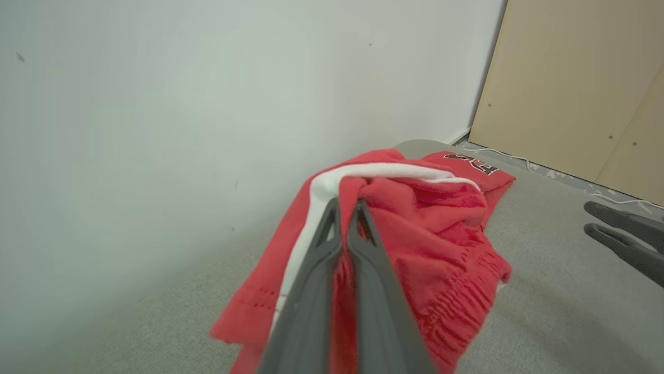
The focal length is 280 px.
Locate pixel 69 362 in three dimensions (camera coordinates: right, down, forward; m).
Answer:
(-0.238, 0.160, 0.241)

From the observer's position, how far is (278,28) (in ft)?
1.467

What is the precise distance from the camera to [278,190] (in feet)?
1.941

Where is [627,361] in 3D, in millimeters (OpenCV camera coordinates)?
(306, 182, 258)

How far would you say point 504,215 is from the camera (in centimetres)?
44.2

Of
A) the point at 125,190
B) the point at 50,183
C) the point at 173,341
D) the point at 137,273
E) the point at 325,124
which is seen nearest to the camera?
the point at 173,341

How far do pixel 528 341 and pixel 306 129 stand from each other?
490 mm

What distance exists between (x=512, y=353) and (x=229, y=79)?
1.631ft

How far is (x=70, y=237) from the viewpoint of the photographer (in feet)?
1.116

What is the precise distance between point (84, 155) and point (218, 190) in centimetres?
19.3

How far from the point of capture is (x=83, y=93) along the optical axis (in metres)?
0.300

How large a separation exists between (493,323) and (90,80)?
0.514m

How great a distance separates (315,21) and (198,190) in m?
0.366

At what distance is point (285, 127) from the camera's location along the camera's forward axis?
540mm

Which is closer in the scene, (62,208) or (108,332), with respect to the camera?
(108,332)

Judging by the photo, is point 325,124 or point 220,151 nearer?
point 220,151

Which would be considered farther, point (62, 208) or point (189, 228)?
point (189, 228)

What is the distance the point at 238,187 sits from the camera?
0.513 meters

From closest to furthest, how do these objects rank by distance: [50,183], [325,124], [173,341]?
[173,341] < [50,183] < [325,124]

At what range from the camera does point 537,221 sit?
434 millimetres

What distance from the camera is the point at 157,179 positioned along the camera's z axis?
39.9cm

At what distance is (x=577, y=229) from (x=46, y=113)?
2.408 feet

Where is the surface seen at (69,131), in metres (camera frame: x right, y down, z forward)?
(-0.300, -0.063, 0.305)
